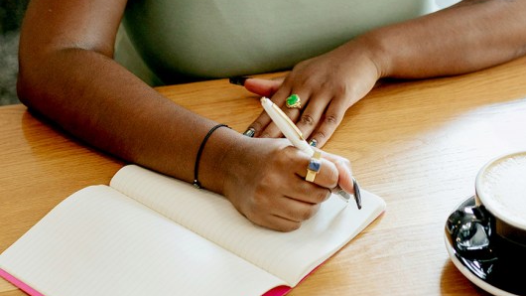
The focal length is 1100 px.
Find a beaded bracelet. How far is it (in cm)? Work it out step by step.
Position in the image: (200, 152)
Edges: (192, 184), (219, 123)
Size in the image = √((219 − 192)² + (184 − 123)²) = 67 px
Real size ≈ 5.8 cm
Depth = focal length × real size ÷ size in the image = 1100 × 5.8 ÷ 67 = 95.2 cm
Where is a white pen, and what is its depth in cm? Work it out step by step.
Position in the image: (293, 134)
Edges: (262, 97), (347, 202)
Size in the image = √((347 − 262)² + (202 − 97)²) = 135 px
Real size ≈ 11.3 cm
Depth = focal length × real size ÷ size in the image = 1100 × 11.3 ÷ 135 = 92.1 cm
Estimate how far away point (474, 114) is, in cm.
104.2
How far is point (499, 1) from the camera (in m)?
1.17
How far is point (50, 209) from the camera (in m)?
0.95
